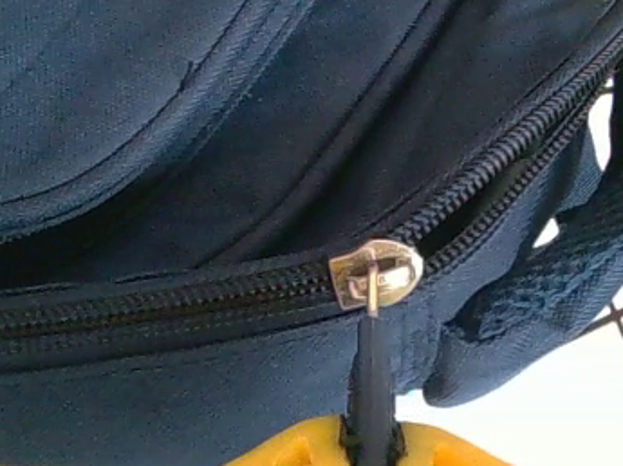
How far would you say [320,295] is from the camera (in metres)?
0.092

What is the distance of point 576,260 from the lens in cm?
12.9

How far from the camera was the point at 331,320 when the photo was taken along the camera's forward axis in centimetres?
9.4

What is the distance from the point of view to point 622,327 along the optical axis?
12.14 inches

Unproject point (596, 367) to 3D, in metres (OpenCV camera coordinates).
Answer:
(0.121, 0.057, 0.298)

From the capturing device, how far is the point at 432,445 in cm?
8.4

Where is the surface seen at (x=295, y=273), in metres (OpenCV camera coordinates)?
(-0.002, 0.005, 0.092)

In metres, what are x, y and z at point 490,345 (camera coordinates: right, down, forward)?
(0.032, 0.020, 0.127)

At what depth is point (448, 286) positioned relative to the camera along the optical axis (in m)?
0.112

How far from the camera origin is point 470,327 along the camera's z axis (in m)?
0.124

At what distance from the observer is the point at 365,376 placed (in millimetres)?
83

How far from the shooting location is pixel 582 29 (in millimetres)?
136
